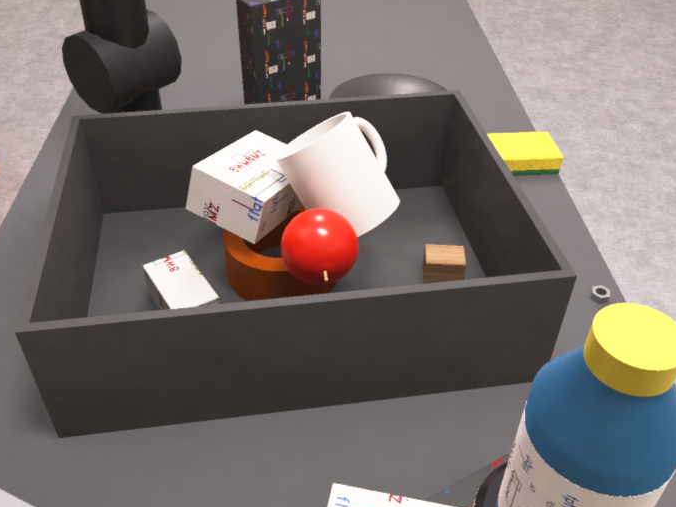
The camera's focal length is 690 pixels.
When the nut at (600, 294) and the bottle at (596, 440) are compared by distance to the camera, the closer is the bottle.
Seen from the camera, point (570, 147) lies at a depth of 233.5 centimeters.
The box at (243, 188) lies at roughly 60.0 centimeters from the camera.
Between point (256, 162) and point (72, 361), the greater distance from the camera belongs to point (256, 162).
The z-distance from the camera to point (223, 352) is 50.8 centimeters.
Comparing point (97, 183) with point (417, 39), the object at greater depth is point (417, 39).
